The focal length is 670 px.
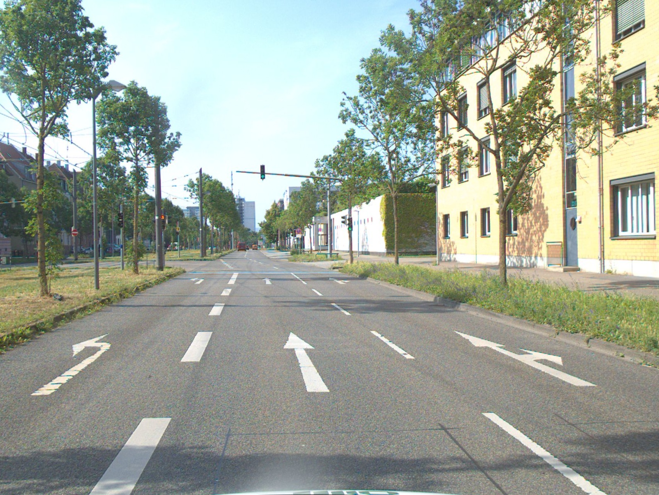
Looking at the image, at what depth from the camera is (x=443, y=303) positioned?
1727 cm

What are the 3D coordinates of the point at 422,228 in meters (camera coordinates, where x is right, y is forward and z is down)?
(9.13, 65.49, -1.73)

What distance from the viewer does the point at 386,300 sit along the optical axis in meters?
18.1

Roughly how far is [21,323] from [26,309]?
228cm

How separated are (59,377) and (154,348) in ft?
6.97

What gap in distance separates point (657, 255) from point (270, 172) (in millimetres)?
24023

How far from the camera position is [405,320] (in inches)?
518

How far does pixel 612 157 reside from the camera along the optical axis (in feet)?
80.7

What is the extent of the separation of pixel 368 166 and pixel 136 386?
2594cm

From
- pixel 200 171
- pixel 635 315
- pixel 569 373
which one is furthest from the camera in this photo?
pixel 200 171

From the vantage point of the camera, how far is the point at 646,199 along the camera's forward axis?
2527 cm

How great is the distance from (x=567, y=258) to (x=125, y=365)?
23933 mm

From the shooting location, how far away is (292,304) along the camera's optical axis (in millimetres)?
16651

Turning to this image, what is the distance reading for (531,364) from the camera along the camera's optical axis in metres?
8.31

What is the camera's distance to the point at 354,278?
94.1 feet

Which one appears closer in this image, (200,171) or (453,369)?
(453,369)

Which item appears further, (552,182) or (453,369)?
(552,182)

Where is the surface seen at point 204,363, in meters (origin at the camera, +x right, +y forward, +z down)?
(-1.59, 8.43, 1.40)

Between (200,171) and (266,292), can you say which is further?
(200,171)

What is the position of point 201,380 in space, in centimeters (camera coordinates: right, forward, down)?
(-143, 736, 141)

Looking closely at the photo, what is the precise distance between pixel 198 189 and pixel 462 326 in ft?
209

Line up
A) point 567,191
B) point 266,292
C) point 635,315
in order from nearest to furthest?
point 635,315 < point 266,292 < point 567,191

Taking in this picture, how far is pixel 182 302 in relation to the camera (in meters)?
17.0
